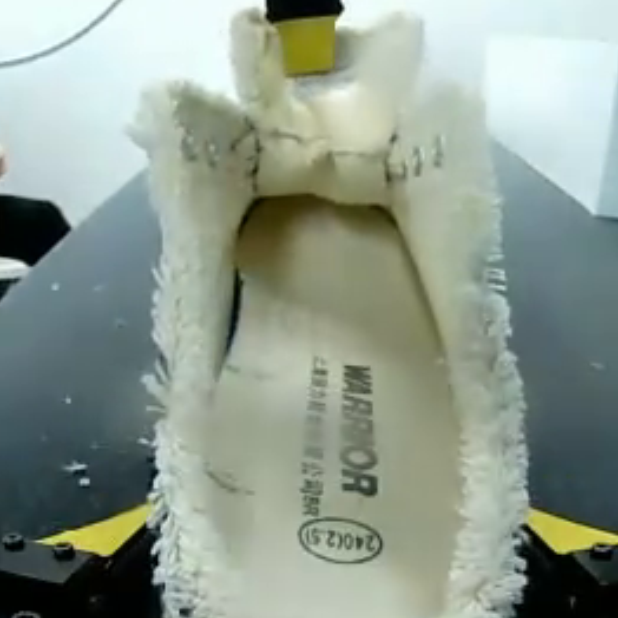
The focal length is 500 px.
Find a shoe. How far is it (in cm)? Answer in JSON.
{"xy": [343, 489], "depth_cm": 10.7}
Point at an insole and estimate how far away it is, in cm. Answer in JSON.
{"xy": [338, 439], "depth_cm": 11.9}
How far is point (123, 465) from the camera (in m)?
0.141
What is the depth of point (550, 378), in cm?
18.2
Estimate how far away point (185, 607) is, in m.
0.071
